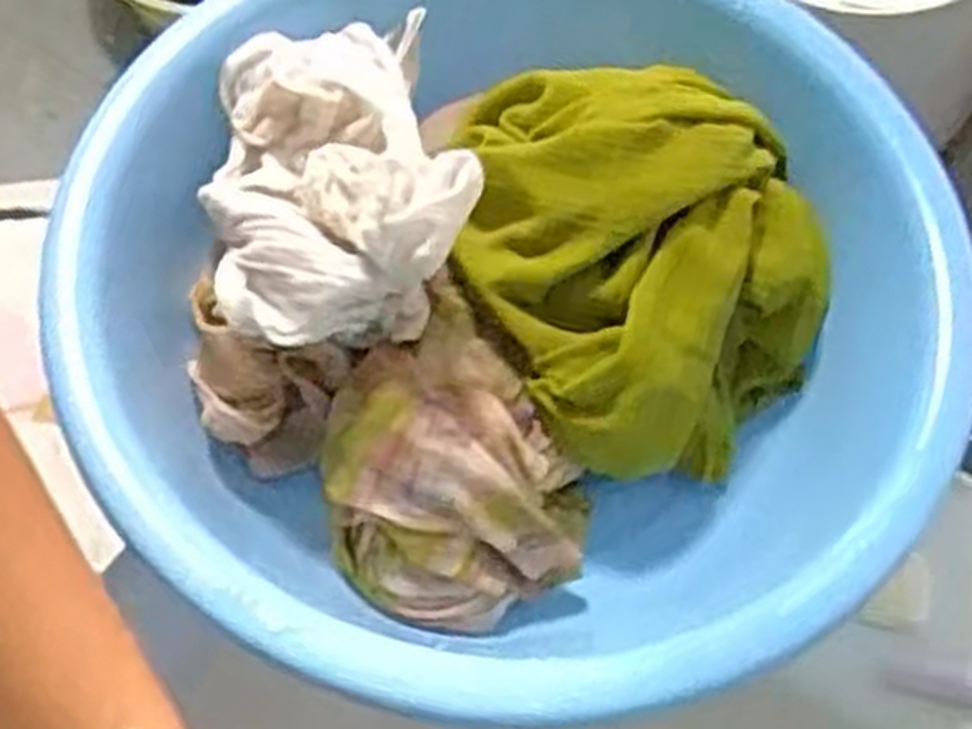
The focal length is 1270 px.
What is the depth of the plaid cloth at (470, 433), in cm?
50.0
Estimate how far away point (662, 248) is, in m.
0.48
